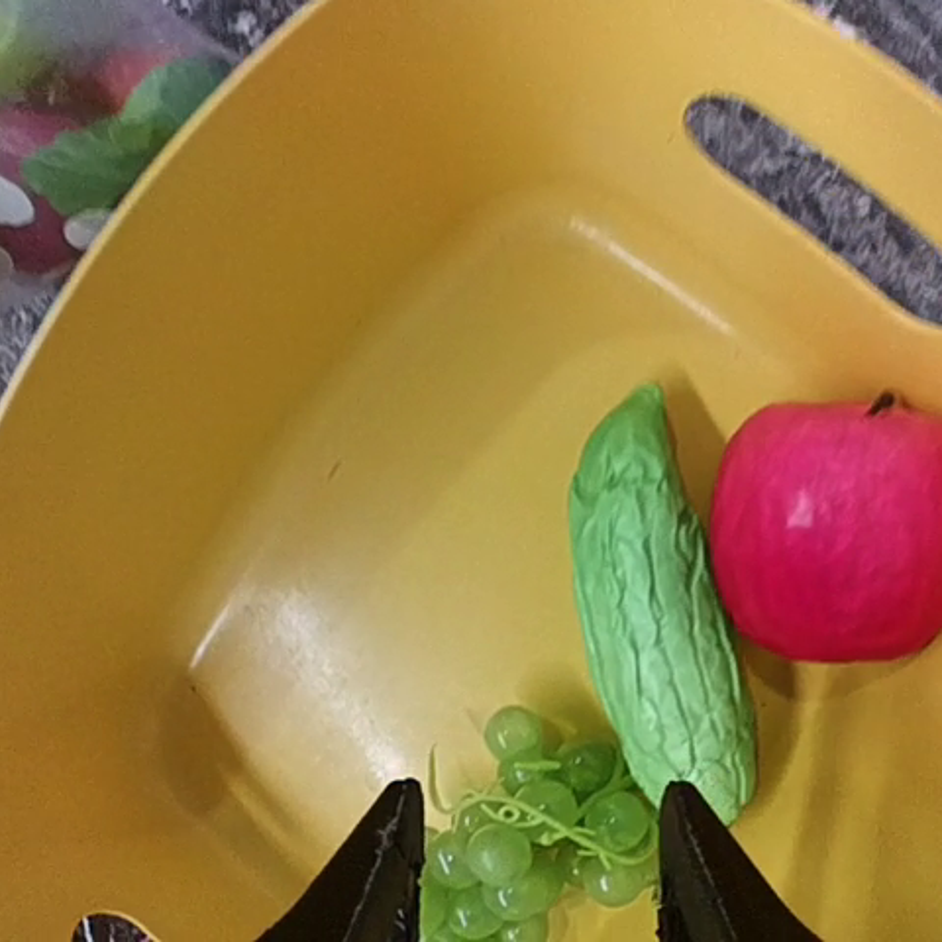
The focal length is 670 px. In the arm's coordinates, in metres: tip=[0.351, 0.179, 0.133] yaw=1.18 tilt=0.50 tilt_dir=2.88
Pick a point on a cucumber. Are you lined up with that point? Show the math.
Cucumber: at (664, 666)
Going straight down, the gripper lands at: (568, 651)
Offset right in the image ≈ 0.026 m
Offset up in the image ≈ 0.005 m (as if seen from straight overhead; perspective puts the point's pixel below the landing spot)
Image right, in the arm's axes = (cos(yaw), sin(yaw)) = (cos(1.18), sin(1.18)) = (0.381, 0.925)
Image up, in the arm's axes = (-sin(yaw), cos(yaw)) = (-0.925, 0.381)
Move = offset right · image right + offset up · image up = 0.026 · (0.381, 0.925) + 0.005 · (-0.925, 0.381) = (0.005, 0.026) m
New position = tip + move = (0.351, 0.179) + (0.005, 0.026) = (0.356, 0.205) m
Length of the move = √(0.005² + 0.026²) = 0.026 m
Lined up (within 0.02 m)? 0.026 ≥ 0.02, so no
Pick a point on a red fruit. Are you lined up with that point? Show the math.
Red fruit: at (846, 509)
Going straight down, the gripper lands at: (568, 651)
Offset right in the image ≈ 0.064 m
Offset up in the image ≈ 0.046 m
Image right, in the arm's axes = (cos(yaw), sin(yaw)) = (cos(1.18), sin(1.18)) = (0.381, 0.925)
Image up, in the arm's axes = (-sin(yaw), cos(yaw)) = (-0.925, 0.381)
Move = offset right · image right + offset up · image up = 0.064 · (0.381, 0.925) + 0.046 · (-0.925, 0.381) = (-0.018, 0.077) m
New position = tip + move = (0.351, 0.179) + (-0.018, 0.077) = (0.333, 0.256) m
Length of the move = √((-0.018)² + 0.077²) = 0.079 m
Lined up (within 0.02 m)? 0.079 ≥ 0.02, so no
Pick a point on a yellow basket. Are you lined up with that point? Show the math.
Yellow basket: at (254, 560)
Going straight down, the gripper lands at: (568, 651)
Offset right in the image ≈ -0.111 m
Offset up in the image ≈ 0.027 m
Image right, in the arm's axes = (cos(yaw), sin(yaw)) = (cos(1.18), sin(1.18)) = (0.381, 0.925)
Image up, in the arm's axes = (-sin(yaw), cos(yaw)) = (-0.925, 0.381)
Move = offset right · image right + offset up · image up = -0.111 · (0.381, 0.925) + 0.027 · (-0.925, 0.381) = (-0.067, -0.092) m
New position = tip + move = (0.351, 0.179) + (-0.067, -0.092) = (0.284, 0.087) m
Length of the move = √((-0.067)² + (-0.092)²) = 0.114 m
Lined up (within 0.02 m)? 0.114 ≥ 0.02, so no
